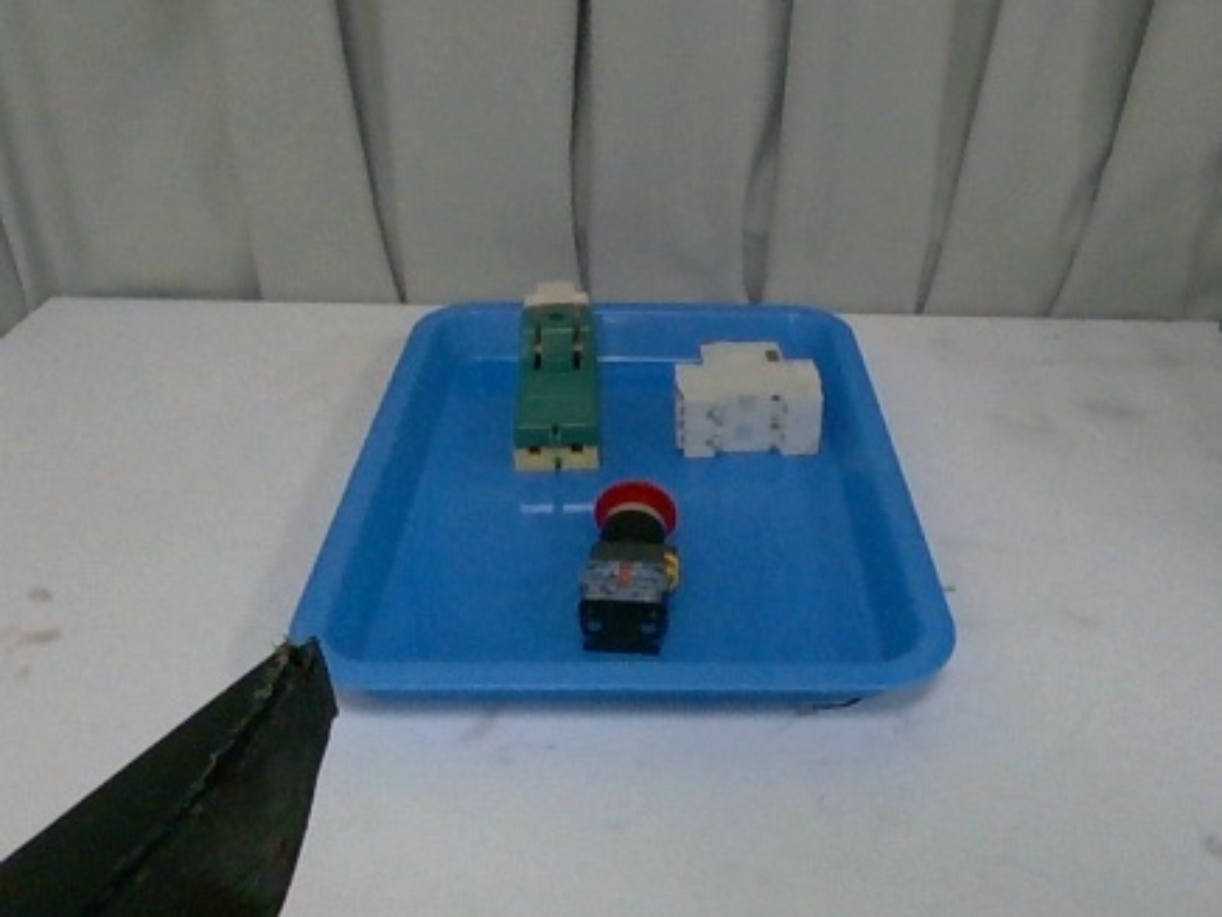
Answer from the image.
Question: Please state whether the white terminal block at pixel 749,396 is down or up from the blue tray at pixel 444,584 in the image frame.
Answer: up

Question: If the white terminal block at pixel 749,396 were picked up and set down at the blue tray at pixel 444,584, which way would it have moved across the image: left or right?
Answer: left

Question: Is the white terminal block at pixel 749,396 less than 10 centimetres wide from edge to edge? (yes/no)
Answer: yes

